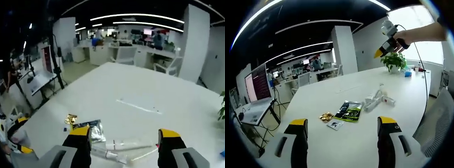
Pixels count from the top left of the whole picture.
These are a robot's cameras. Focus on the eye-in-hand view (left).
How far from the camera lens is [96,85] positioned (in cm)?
67.4

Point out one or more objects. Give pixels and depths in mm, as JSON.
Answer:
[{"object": "big white worktop", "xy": [149, 93], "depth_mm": 557}]

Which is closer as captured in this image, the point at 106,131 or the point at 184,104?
the point at 106,131

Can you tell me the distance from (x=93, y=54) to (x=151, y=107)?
9.045 ft

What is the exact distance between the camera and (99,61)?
2.805 metres

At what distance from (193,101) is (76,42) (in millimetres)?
4139

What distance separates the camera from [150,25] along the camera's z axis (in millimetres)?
3852

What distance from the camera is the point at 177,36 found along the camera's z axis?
3.348 meters

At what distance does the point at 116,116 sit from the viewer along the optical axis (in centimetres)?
41.5

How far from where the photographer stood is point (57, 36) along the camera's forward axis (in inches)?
118.80

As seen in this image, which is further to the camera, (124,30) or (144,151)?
(124,30)

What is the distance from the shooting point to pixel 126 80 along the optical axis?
72.4 cm

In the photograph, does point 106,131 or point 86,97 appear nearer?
point 106,131

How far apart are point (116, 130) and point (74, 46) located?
3.868 meters

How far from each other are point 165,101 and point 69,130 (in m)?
0.591

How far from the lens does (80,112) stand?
1.471ft

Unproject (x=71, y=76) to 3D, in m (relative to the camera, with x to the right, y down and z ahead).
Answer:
(-1.250, -0.238, 2.458)

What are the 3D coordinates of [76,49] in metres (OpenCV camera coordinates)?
(-1.537, -1.434, 3.186)
